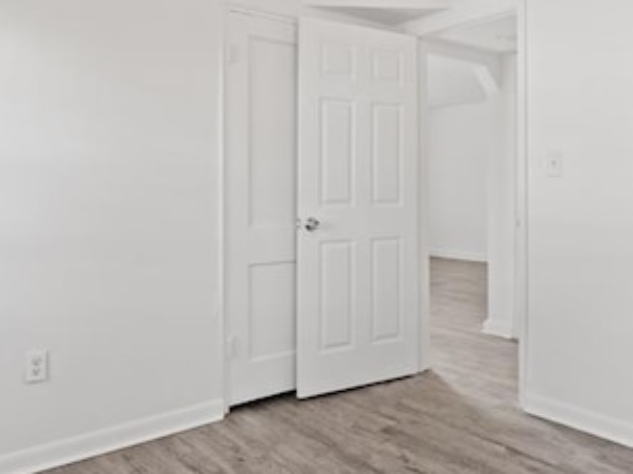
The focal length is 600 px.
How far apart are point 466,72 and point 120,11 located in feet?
18.9

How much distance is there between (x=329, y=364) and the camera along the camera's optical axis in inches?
136

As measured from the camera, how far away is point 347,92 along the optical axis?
3426mm

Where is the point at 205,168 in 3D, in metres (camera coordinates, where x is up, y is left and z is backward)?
(0.36, 0.54, -3.15)

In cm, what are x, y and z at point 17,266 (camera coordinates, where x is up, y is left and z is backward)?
(-11, 119, -269)

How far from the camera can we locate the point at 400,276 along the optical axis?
365 centimetres

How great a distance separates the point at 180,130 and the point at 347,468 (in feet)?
5.78

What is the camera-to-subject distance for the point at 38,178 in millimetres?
2719

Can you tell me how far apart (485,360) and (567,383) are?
1.12m

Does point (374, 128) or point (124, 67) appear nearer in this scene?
point (124, 67)

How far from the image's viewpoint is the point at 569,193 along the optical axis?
280 cm

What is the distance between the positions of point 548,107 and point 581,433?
1.61m

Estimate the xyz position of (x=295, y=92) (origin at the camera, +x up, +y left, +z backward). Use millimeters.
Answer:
(827, 102, -3438)

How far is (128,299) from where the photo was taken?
117 inches

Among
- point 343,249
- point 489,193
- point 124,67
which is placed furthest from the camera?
point 489,193

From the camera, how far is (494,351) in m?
4.16

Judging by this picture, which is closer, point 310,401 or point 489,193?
point 310,401

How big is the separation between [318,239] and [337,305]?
0.40m

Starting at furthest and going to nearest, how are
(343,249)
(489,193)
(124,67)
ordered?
(489,193), (343,249), (124,67)

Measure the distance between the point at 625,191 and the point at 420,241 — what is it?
4.63 ft

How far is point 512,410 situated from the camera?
10.0 ft

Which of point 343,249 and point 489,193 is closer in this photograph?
point 343,249

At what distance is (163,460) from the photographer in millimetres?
2762
